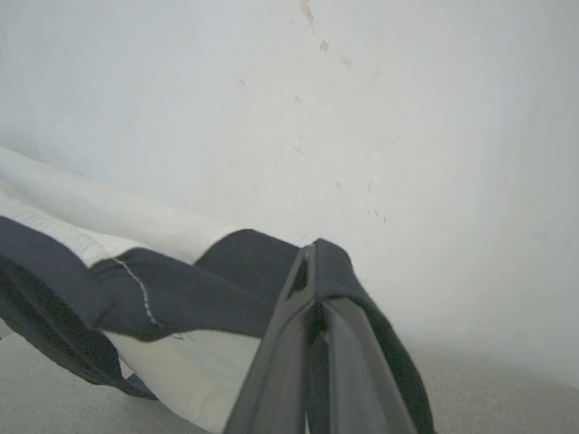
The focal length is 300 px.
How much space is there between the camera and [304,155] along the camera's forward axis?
0.576m

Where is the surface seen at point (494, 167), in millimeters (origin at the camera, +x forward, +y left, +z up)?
(426, -315, 76)

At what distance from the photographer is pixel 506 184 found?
42.7cm

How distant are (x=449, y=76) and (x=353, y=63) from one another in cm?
14.9

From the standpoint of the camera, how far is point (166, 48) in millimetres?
626

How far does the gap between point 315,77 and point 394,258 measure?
371 mm

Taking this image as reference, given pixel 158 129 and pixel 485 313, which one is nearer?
pixel 485 313

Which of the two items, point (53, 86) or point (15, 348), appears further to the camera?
point (53, 86)

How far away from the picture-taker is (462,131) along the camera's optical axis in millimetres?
428

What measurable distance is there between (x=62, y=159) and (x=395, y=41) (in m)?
1.050

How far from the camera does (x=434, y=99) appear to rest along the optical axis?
1.413 ft

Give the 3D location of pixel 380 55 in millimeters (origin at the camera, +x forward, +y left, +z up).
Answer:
(444, -140, 251)

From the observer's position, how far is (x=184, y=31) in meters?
0.592

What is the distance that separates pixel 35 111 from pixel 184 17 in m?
0.689

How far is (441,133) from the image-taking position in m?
0.444

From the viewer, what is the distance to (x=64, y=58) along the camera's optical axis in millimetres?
790

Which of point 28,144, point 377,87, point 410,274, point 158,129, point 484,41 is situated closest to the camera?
point 484,41

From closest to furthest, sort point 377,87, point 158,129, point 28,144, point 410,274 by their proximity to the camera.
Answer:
point 377,87 < point 410,274 < point 158,129 < point 28,144

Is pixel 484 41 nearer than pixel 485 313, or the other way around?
pixel 484 41

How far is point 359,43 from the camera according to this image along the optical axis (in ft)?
1.480

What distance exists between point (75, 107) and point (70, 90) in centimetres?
4.5

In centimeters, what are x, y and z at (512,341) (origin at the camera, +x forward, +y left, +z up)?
(52.8, -43.2, -24.4)

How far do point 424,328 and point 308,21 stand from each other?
631mm
